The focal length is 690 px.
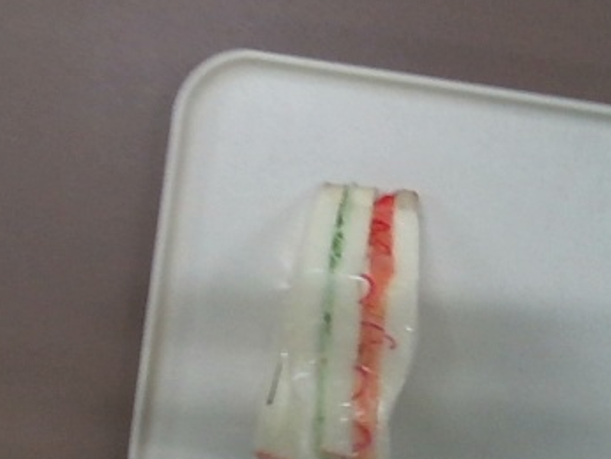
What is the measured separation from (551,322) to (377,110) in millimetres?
134

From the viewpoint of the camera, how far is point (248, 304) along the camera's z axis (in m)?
0.338

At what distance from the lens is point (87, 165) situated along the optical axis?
1.097 ft

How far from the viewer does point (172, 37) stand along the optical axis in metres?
0.329

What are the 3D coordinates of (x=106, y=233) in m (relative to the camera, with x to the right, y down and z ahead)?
(-0.100, 0.002, 0.338)

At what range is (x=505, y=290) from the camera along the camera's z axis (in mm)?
339

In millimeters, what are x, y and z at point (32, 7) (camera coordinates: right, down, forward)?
(-132, -107, 327)

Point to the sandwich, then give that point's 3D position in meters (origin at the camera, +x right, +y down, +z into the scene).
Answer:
(345,345), at (0.016, 0.048, 0.283)

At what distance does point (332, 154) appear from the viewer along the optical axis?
0.332 m

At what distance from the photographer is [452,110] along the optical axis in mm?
331

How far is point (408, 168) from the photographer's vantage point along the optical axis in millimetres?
333

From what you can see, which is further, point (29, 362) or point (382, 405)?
point (29, 362)

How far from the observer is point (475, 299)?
33.9cm

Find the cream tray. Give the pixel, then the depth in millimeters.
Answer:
[580,279], 338 millimeters

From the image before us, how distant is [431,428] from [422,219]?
0.105 m

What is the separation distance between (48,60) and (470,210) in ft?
0.713

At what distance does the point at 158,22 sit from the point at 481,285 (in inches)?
7.93
